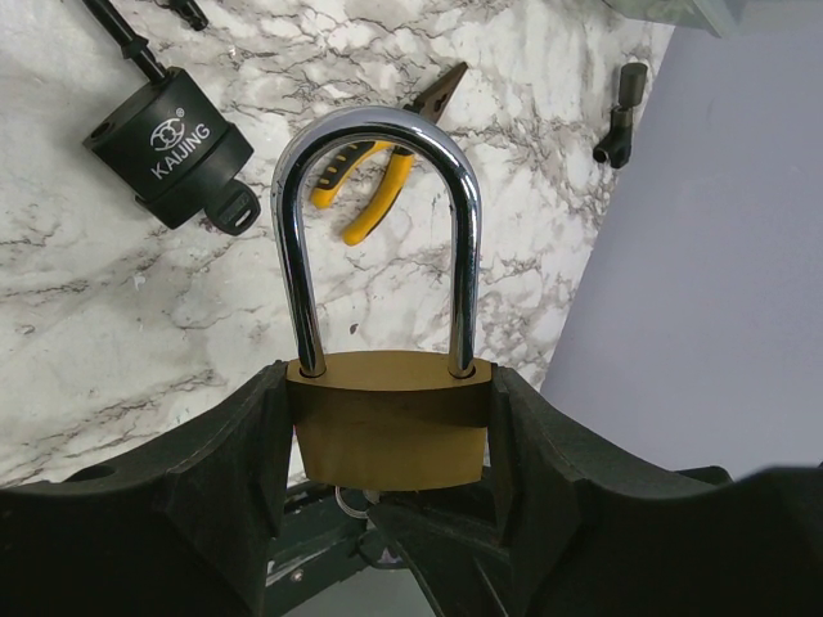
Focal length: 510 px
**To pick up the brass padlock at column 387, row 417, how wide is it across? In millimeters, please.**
About 46 millimeters.

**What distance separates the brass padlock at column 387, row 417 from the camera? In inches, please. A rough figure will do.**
About 5 inches.

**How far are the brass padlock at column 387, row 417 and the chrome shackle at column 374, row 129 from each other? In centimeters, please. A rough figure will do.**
About 7 centimeters.

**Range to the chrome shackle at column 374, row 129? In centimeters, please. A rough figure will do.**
About 10 centimeters.

